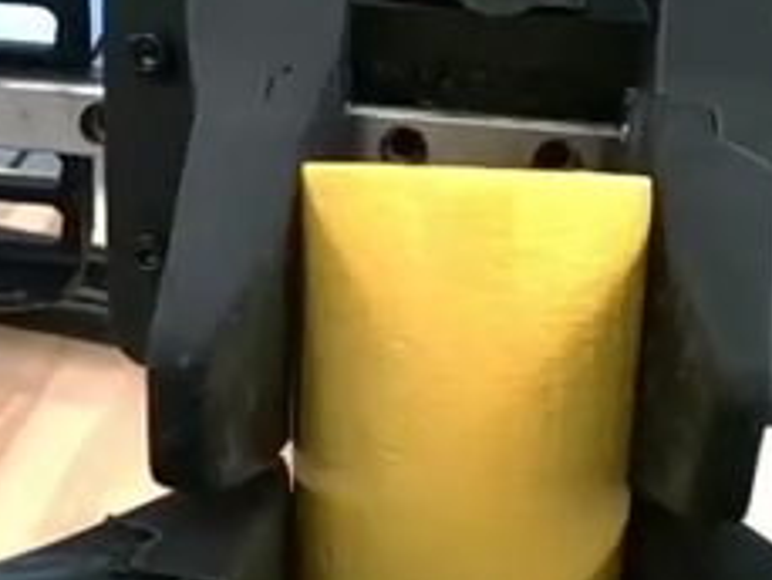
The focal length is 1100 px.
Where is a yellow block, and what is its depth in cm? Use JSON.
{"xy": [477, 264], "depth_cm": 8.3}
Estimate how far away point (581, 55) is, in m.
0.145
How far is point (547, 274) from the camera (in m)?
0.083
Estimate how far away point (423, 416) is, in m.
0.085
